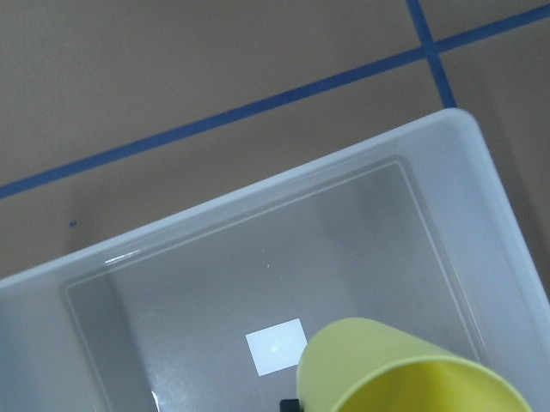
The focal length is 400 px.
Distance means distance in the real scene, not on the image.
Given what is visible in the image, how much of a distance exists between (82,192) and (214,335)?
156 mm

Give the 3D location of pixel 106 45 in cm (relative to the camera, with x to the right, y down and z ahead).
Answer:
(-13.6, -13.1, 32.2)

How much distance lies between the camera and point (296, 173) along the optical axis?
214mm

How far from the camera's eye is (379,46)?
0.314 m

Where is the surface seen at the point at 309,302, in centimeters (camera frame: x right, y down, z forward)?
(2.7, 7.4, 31.6)

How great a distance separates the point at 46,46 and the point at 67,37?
0.019 meters

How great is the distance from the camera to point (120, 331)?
1.051ft

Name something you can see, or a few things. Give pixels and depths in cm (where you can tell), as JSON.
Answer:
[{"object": "yellow cup", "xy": [404, 369]}, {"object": "frosted box", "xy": [257, 189], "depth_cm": 21.4}]

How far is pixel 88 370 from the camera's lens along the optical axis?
0.319 m

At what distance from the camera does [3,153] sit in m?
0.324

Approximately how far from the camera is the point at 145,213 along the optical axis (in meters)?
0.321

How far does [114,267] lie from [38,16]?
21.4cm

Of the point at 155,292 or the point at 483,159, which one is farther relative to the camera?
the point at 155,292

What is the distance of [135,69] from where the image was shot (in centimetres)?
32.1

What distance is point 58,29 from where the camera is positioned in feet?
1.060

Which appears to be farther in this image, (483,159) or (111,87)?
(111,87)

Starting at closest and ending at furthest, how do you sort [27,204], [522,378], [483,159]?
1. [483,159]
2. [522,378]
3. [27,204]

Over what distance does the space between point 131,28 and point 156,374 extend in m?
0.279
